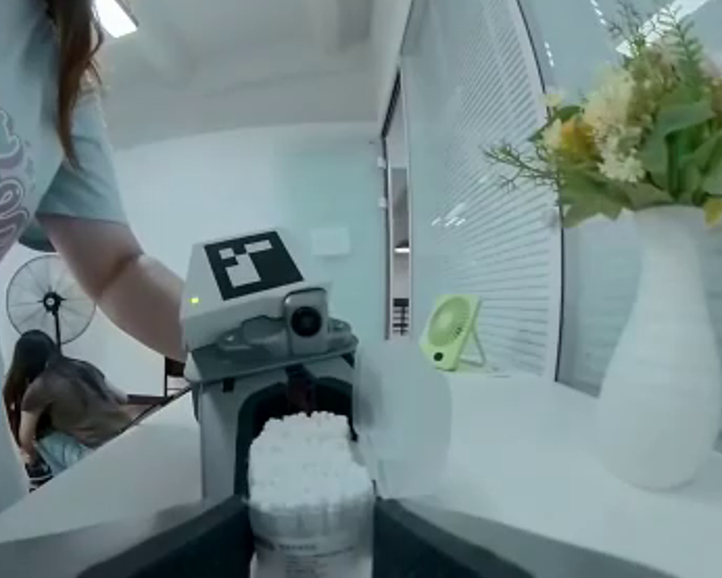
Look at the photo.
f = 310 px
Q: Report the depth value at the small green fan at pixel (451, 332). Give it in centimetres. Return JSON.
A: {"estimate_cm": 62.7}
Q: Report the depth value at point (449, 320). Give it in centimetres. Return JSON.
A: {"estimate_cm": 65.1}
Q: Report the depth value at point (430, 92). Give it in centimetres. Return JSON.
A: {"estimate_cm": 123.8}
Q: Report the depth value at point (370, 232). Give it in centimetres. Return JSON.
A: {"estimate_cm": 239.6}
